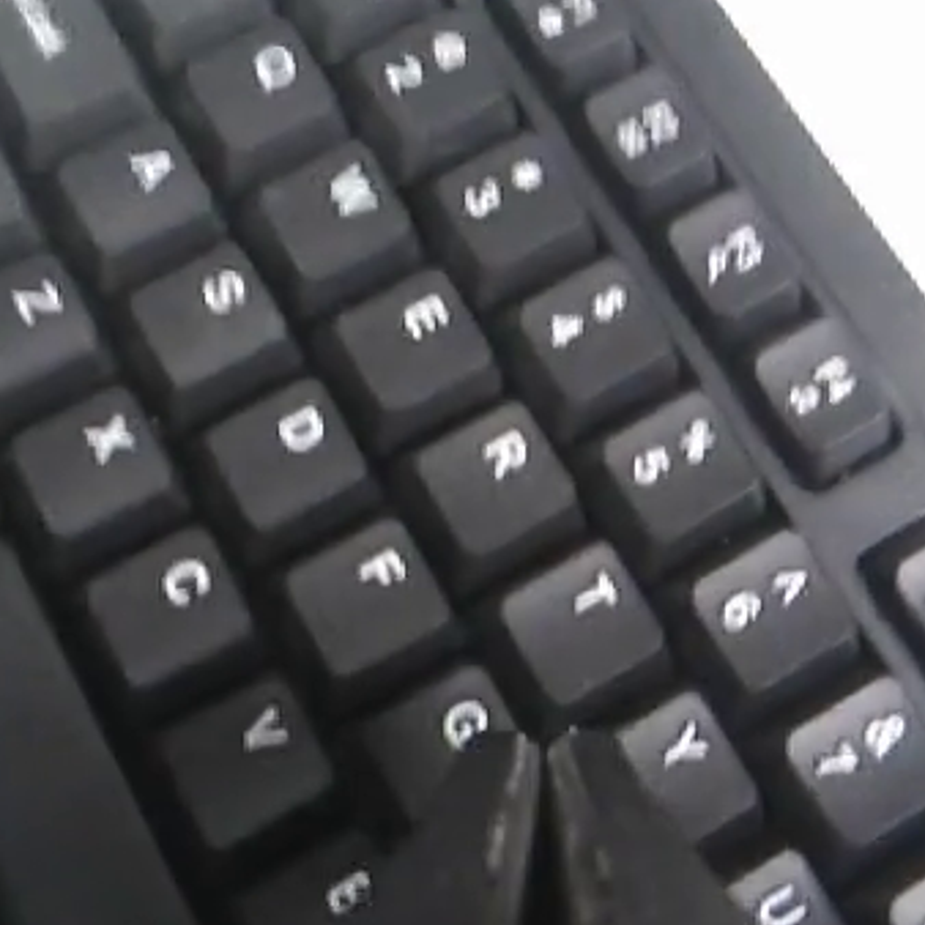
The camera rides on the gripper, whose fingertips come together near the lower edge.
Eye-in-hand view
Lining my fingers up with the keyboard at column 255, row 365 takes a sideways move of 1.2 inches to the left.
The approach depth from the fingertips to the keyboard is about 1.9 inches.
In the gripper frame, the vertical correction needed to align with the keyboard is 1.5 inches up.
